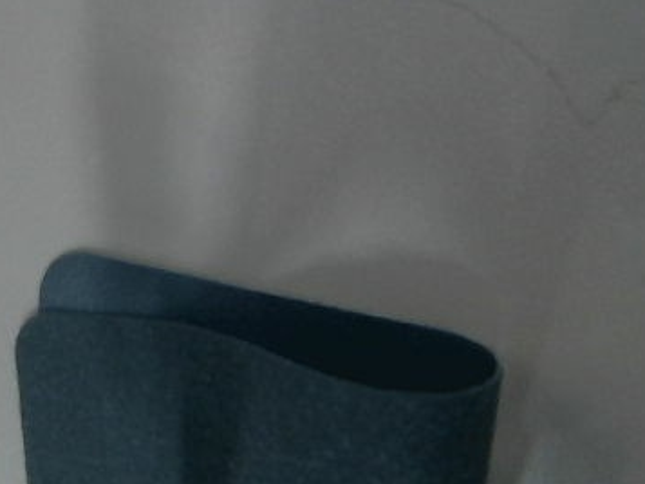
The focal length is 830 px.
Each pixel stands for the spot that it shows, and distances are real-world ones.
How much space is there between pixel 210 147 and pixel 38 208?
41 millimetres

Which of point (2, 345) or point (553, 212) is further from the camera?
point (2, 345)

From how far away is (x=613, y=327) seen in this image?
158 millimetres

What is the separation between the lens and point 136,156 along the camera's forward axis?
0.536ft

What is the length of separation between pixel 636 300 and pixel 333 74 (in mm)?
67

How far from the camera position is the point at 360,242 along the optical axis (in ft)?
0.53

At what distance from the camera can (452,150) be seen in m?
0.15

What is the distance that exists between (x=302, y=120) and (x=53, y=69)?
5.2 centimetres

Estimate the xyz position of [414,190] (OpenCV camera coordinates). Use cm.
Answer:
(1.7, -1.0, 15.6)

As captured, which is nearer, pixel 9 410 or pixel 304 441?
pixel 304 441

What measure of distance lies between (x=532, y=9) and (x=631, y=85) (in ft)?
0.07

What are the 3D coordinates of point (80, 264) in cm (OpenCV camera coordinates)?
(-5.1, 0.5, 17.2)

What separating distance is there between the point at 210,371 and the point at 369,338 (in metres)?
0.03

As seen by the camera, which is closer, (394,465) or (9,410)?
(394,465)

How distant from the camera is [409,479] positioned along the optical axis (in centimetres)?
15.8

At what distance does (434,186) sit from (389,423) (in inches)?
1.73

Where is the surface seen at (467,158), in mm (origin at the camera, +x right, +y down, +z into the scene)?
(26, -15, 153)

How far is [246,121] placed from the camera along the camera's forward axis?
0.517ft

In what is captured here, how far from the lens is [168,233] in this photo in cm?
16.7

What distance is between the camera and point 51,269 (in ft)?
0.57

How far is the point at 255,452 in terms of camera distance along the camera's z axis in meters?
0.17
